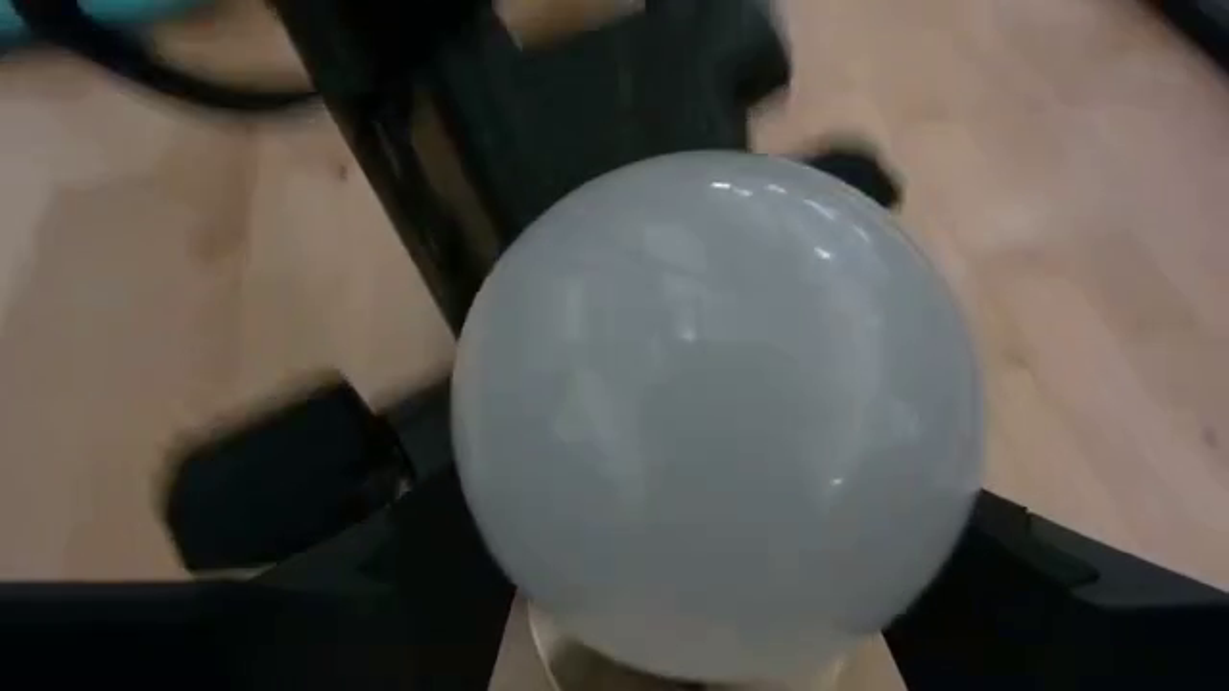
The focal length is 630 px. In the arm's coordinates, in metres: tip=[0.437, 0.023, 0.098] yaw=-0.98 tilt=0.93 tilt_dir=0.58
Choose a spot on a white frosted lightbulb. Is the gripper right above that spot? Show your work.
White frosted lightbulb: pixel (721, 402)
Spot straight below the gripper: (681, 455)
Offset right in the image ≈ -0.001 m
Offset up in the image ≈ -0.014 m (measured parallel to the ground, though from here the point appears above the landing spot)
Image right, in the arm's axes = (cos(yaw), sin(yaw)) = (cos(-0.98), sin(-0.98)) = (0.557, -0.830)
Image up, in the arm's axes = (-sin(yaw), cos(yaw)) = (0.830, 0.557)
Move = offset right × image right + offset up × image up = -0.001 × (0.557, -0.830) + (-0.014) × (0.830, 0.557) = (-0.012, -0.007) m
New position = tip + move = (0.437, 0.023) + (-0.012, -0.007) = (0.425, 0.016) m
Distance to move = √((-0.012)² + (-0.007)²) = 0.014 m
Lined up (within 0.02 m)? 0.014 < 0.02, so yes
